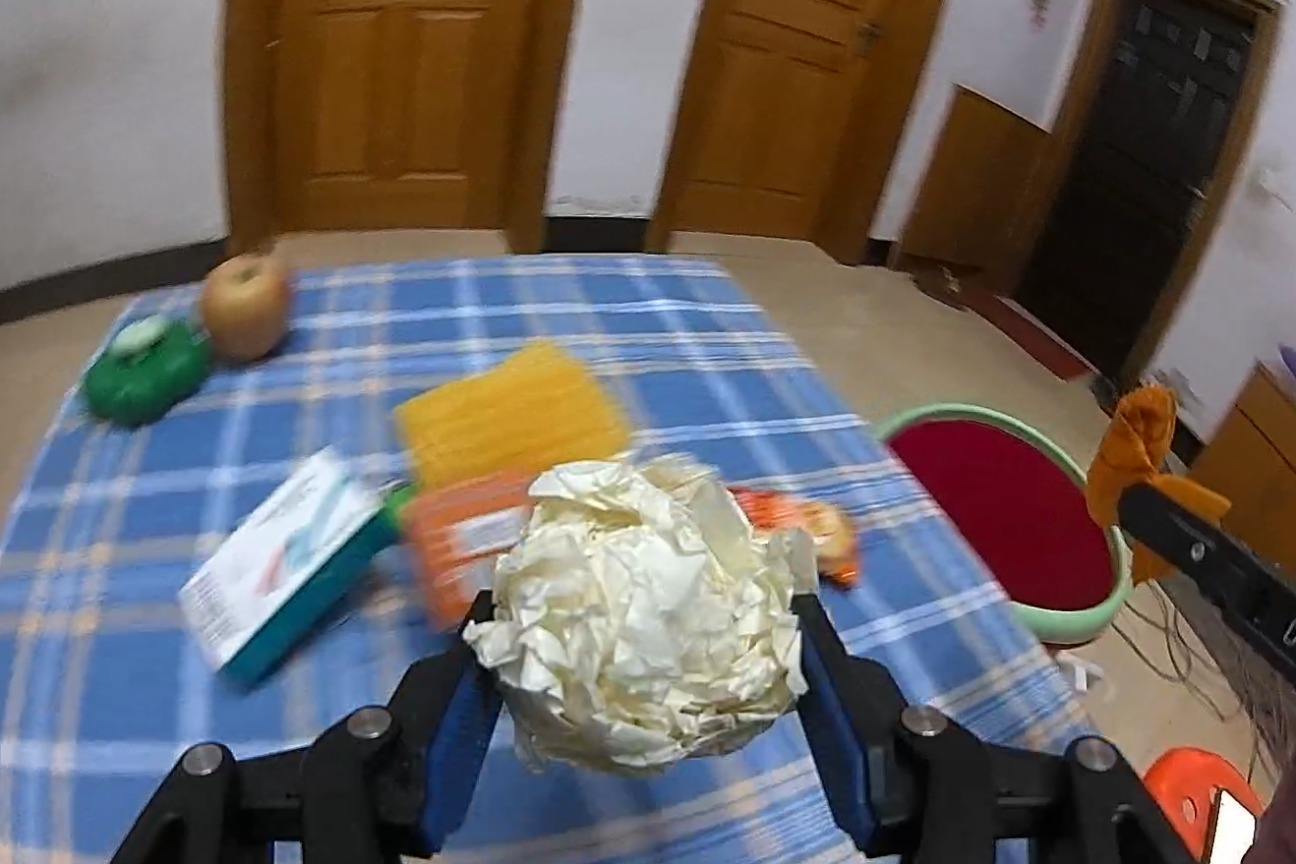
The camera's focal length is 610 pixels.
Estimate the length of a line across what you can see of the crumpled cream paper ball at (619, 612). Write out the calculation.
True span ≈ 5.4 cm
Endpoints: (491, 599), (798, 630)
Span in pixels = √((798 - 491)² + (630 - 599)²) = 309 px
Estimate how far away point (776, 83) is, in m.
1.897
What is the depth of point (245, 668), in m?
0.175
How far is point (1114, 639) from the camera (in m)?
1.002
